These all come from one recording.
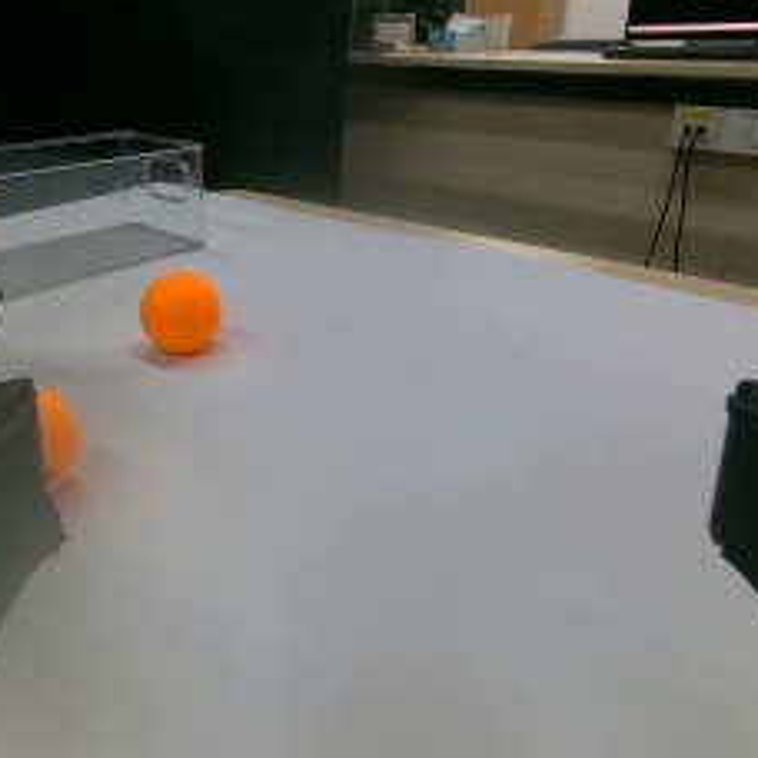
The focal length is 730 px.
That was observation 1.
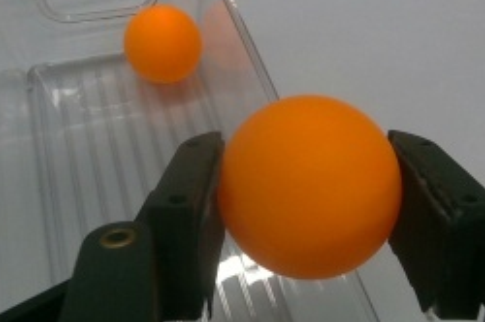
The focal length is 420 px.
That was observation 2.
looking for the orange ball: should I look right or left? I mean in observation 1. left
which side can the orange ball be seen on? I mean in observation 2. left
